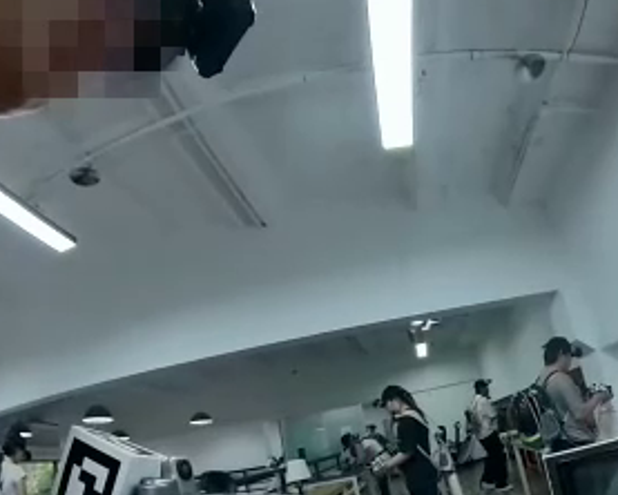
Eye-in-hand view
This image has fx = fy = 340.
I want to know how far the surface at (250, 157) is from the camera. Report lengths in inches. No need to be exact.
125 inches
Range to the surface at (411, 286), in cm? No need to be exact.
313 centimeters
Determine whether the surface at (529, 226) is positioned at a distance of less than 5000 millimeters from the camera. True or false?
true
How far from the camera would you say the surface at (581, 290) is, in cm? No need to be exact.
245 centimeters
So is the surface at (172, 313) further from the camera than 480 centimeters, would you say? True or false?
false
